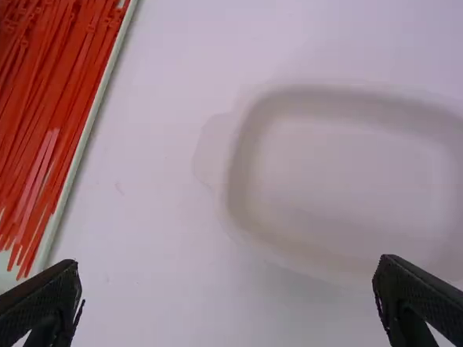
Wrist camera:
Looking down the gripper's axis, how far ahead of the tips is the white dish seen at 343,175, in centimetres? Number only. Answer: 15.6
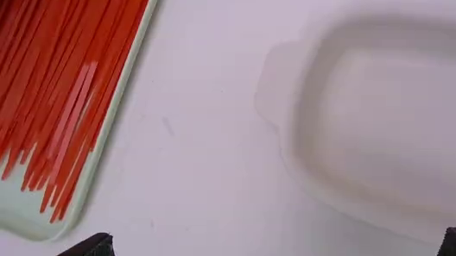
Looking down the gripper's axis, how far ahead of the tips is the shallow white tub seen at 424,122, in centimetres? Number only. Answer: 15.2
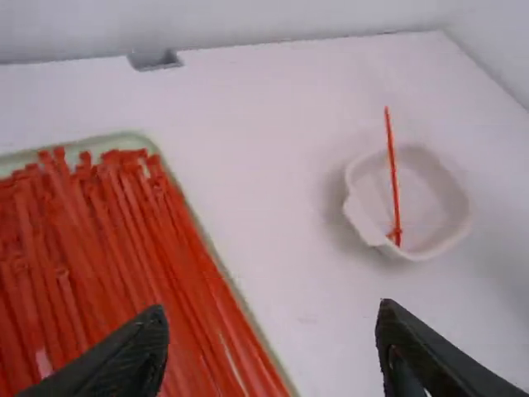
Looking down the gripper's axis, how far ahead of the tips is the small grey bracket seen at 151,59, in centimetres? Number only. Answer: 39.1
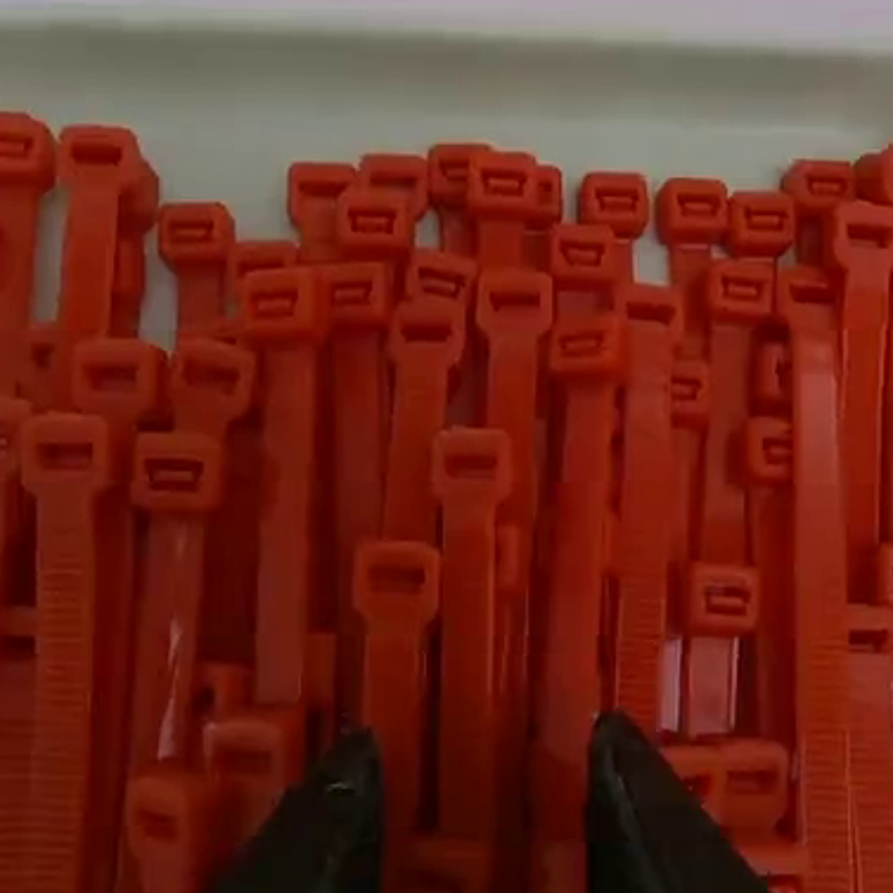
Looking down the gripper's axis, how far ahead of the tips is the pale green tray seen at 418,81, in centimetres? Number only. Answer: 6.8
